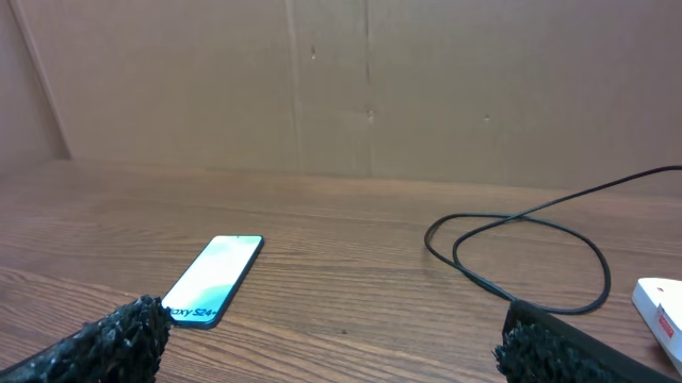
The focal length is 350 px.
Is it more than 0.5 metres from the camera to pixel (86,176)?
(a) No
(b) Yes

b

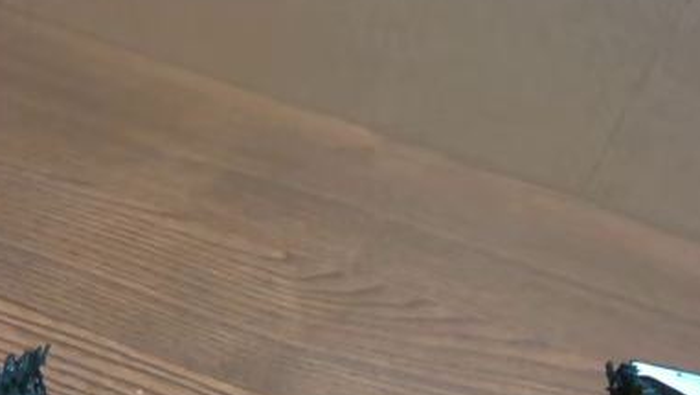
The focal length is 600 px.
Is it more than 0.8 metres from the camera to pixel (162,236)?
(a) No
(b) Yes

a

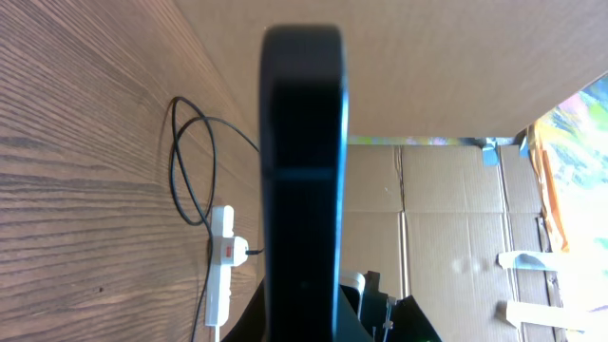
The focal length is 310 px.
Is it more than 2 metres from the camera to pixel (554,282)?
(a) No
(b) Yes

a

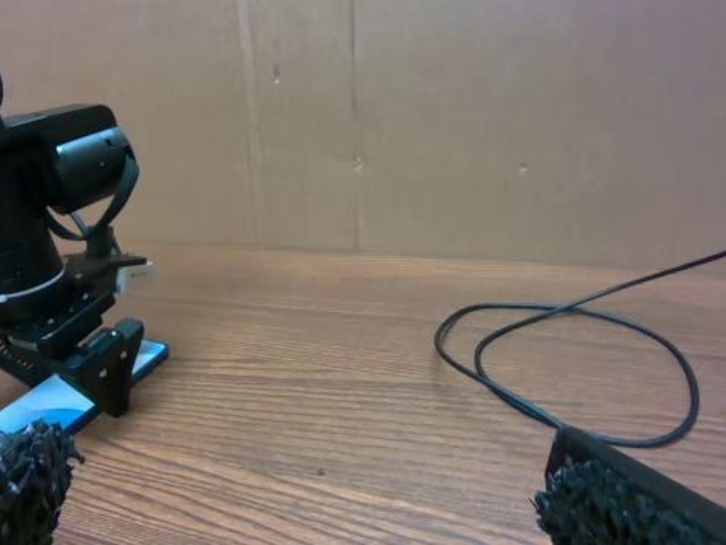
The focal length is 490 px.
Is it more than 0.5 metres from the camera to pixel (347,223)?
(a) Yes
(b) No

a

